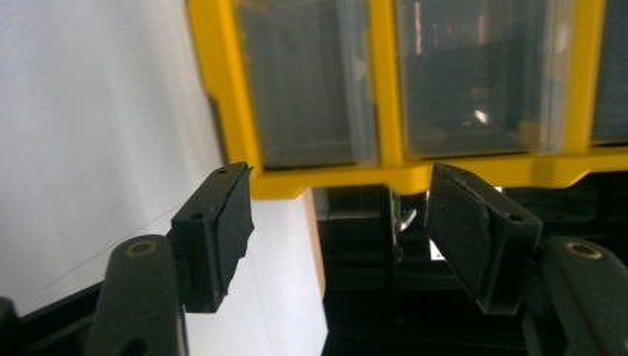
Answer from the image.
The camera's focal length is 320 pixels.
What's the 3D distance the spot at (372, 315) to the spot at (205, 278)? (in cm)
132.3 cm.

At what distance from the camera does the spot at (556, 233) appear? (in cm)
178.9 cm.

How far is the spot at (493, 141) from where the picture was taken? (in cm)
18.2 cm.

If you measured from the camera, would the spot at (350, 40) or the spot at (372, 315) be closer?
The spot at (350, 40).

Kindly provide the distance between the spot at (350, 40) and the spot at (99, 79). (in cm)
12.4 cm.

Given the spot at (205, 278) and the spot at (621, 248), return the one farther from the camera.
The spot at (621, 248).

